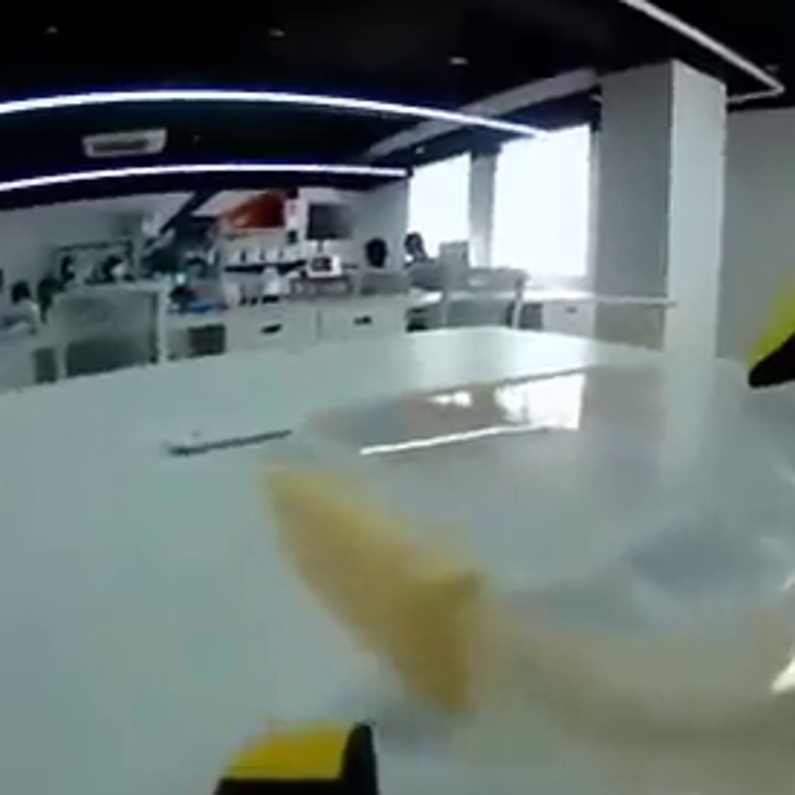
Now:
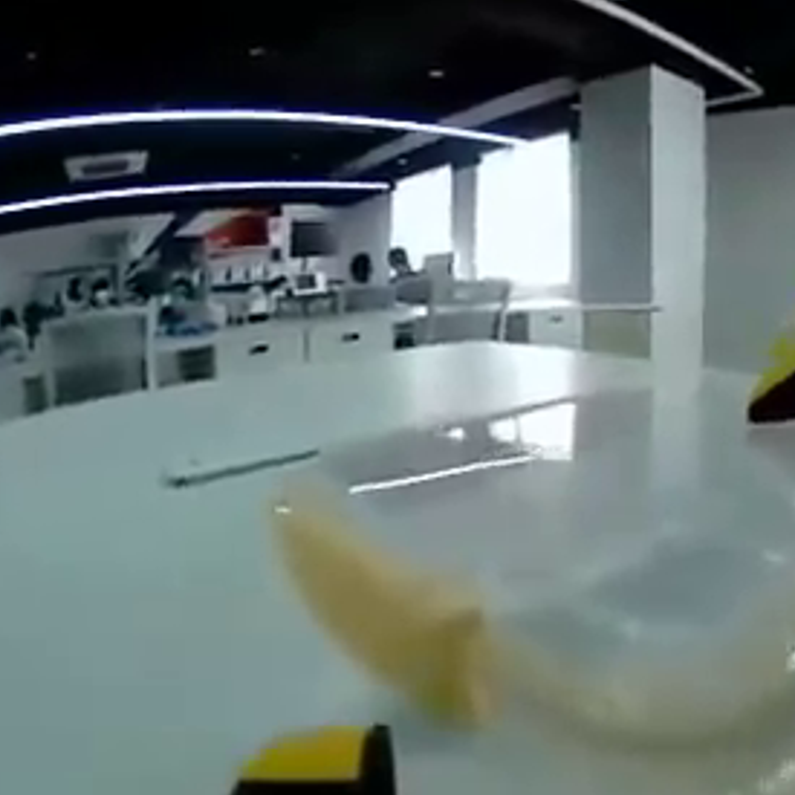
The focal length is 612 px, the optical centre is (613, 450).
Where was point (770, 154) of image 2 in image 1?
[791, 154]
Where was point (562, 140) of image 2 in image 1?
[582, 131]
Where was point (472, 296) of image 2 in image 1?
[487, 283]
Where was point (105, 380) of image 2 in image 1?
[116, 354]
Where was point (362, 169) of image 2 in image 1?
[380, 155]
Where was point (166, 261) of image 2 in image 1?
[181, 240]
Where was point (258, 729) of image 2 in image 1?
[250, 704]
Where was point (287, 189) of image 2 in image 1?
[304, 172]
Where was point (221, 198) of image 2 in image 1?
[238, 179]
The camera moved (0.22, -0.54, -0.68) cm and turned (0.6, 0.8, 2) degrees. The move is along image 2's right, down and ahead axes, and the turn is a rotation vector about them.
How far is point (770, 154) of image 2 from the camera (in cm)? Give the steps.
Same point in image 1: (791, 154)
Lens distortion: too large to triangulate
Depth by eye: about 480.1 cm
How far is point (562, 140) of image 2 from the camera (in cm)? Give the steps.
Same point in image 1: (582, 131)
Lens distortion: too large to triangulate
Depth by eye: about 527.8 cm
